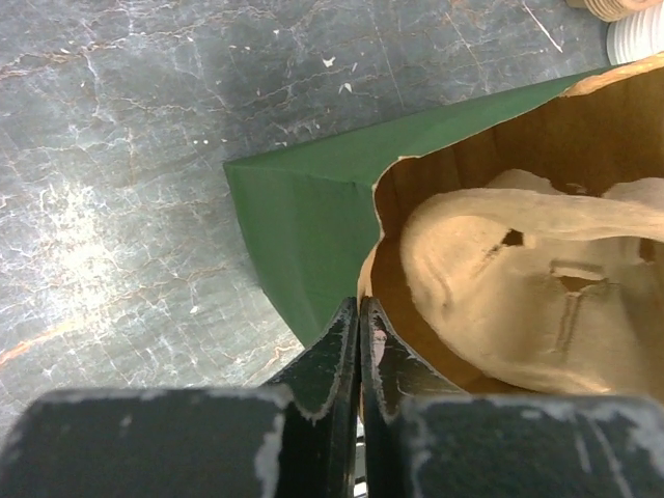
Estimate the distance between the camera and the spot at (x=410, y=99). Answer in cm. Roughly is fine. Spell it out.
Forty centimetres

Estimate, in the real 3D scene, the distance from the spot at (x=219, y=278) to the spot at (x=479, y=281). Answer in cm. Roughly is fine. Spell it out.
Twenty-four centimetres

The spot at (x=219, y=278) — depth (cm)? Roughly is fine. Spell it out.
Thirty-seven centimetres

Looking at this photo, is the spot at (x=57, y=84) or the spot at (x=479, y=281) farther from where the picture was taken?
The spot at (x=57, y=84)

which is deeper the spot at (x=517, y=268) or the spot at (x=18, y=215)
The spot at (x=18, y=215)

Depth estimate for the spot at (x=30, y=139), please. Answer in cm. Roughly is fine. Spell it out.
Thirty-one centimetres

